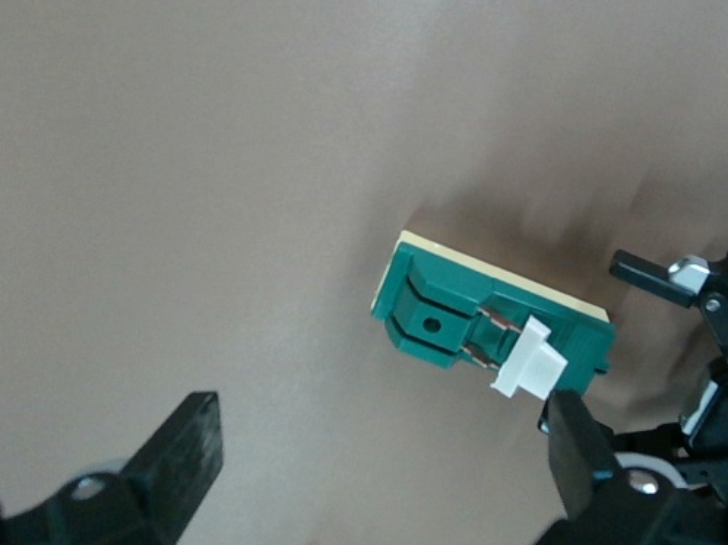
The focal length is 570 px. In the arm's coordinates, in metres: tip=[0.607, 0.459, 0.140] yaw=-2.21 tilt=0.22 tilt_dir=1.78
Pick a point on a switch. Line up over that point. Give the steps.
Switch: at (462, 311)
Spot straight below the gripper: (431, 261)
Offset right in the picture ≈ 0.016 m
Offset up in the picture ≈ -0.019 m
Picture right, in the arm's axes = (cos(yaw), sin(yaw)) = (cos(-2.21), sin(-2.21)) = (-0.597, -0.803)
Picture up, in the arm's axes = (-sin(yaw), cos(yaw)) = (0.803, -0.597)
Move = offset right × picture right + offset up × picture up = 0.016 × (-0.597, -0.803) + (-0.019) × (0.803, -0.597) = (-0.025, -0.002) m
Goal = tip + move = (0.607, 0.459) + (-0.025, -0.002) = (0.582, 0.457) m
Length of the move = √((-0.025)² + (-0.002)²) = 0.025 m
Lined up before the move (within 0.02 m)? 0.025 ≥ 0.02, so no
